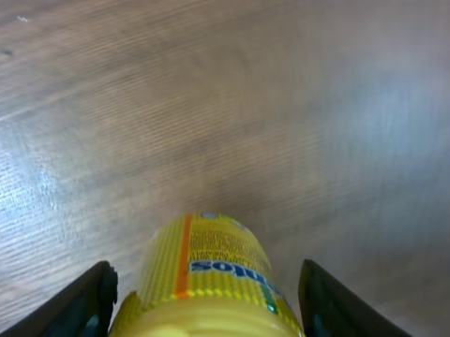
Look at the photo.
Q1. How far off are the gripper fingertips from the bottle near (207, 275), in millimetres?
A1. Distance is 17 mm.

